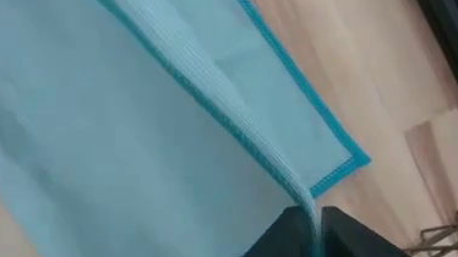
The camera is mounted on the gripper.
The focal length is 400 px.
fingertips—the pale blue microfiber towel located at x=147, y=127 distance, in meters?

0.128 m

